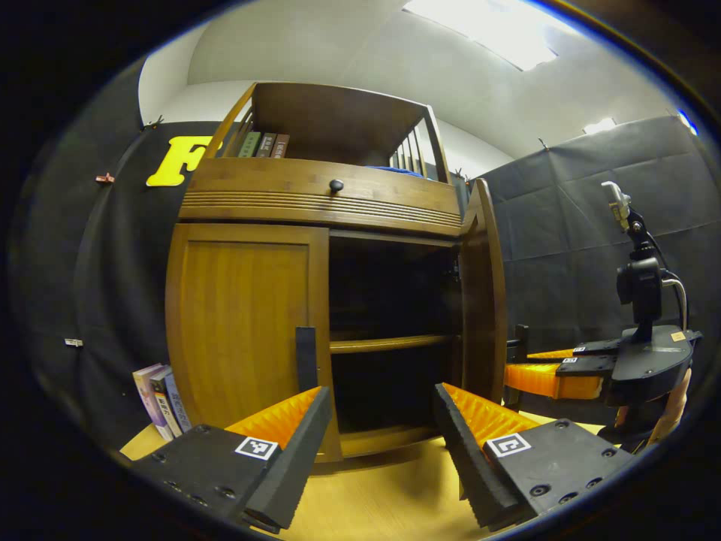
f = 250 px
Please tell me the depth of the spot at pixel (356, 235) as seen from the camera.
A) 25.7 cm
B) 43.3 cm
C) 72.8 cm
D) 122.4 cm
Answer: B)
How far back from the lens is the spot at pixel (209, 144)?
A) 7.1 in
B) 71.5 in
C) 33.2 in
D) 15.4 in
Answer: D)
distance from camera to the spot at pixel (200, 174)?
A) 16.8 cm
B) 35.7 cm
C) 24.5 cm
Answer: B)
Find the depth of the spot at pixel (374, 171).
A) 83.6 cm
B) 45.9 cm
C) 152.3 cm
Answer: B)
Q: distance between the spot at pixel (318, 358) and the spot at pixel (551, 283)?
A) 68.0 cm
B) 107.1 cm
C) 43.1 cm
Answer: B)
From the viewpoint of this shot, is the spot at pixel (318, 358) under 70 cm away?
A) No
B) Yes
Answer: B)
